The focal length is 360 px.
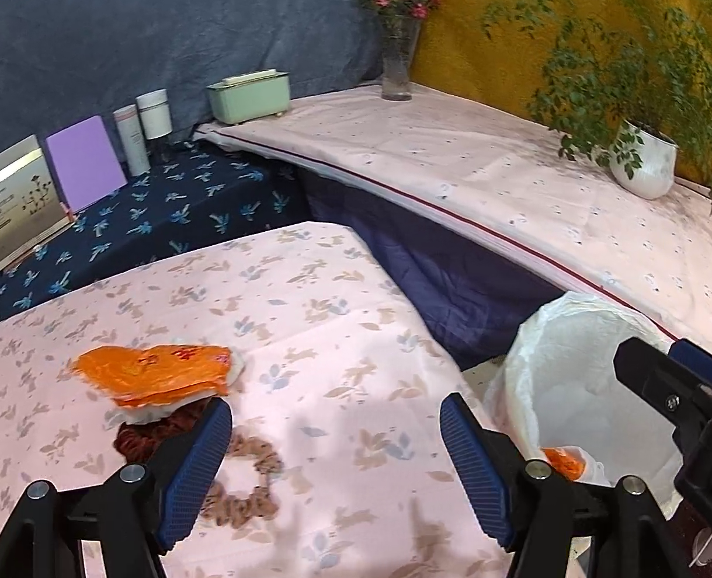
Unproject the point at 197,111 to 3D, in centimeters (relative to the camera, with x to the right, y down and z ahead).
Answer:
(-43.6, -50.4, 85.0)

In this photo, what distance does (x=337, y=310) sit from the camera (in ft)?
1.185

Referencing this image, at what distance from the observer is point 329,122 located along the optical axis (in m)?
0.791

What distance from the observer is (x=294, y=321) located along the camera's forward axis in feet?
1.161

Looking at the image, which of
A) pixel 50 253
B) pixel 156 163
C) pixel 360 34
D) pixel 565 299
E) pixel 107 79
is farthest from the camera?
pixel 360 34

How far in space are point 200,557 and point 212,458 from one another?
0.176 meters

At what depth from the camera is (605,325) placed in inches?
13.75

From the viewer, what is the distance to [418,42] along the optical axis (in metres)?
0.984

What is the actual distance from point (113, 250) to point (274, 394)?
45.8 cm

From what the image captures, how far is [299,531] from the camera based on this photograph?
20.5cm

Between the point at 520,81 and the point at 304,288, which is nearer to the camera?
the point at 304,288

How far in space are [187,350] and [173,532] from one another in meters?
0.230

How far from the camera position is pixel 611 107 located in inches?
19.32

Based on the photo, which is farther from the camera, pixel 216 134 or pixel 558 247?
pixel 216 134

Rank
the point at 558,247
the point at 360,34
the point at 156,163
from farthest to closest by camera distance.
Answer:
the point at 360,34 > the point at 156,163 > the point at 558,247

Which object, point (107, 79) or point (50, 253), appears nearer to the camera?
point (50, 253)

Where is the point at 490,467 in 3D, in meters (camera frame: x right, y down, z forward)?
(0.034, 0.044, 0.077)

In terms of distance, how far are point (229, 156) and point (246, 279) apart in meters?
0.575

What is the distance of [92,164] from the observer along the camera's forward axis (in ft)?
2.214

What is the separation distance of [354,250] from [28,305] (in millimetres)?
552

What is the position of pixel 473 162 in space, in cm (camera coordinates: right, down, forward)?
(21.4, -22.9, 59.5)

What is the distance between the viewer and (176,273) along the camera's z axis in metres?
0.416

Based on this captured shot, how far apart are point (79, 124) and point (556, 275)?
1.062 meters
